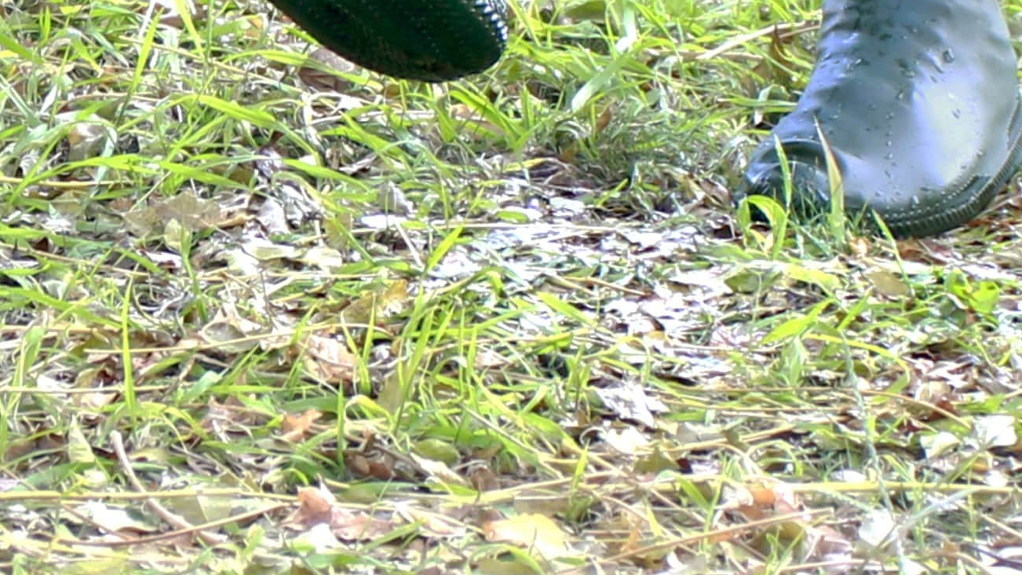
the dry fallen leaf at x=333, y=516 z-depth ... 119 cm.
